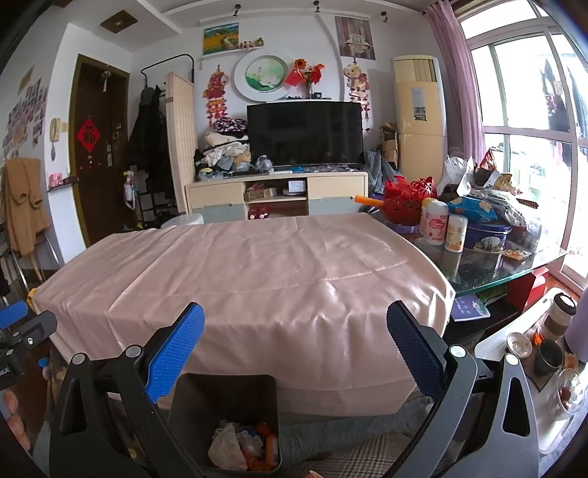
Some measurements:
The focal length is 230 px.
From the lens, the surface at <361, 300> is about 12 in away.
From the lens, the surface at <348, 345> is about 12 in away.
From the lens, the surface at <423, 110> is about 59 in away.
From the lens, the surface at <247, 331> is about 11 in away.
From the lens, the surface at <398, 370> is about 12 in away.
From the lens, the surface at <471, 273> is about 14 in away.
